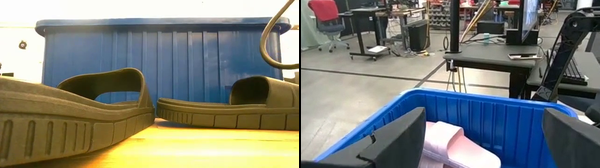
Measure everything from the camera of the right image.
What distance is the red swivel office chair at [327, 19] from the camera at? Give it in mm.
Somewhere near 4684 millimetres.

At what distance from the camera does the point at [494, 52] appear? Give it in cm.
Close to 110.7 centimetres.

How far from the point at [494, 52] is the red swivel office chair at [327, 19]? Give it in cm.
Estimated: 469.3 centimetres.

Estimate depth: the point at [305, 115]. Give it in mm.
2611 millimetres from the camera.

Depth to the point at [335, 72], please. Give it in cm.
The depth is 385.6 centimetres.

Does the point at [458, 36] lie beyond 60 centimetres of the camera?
Yes

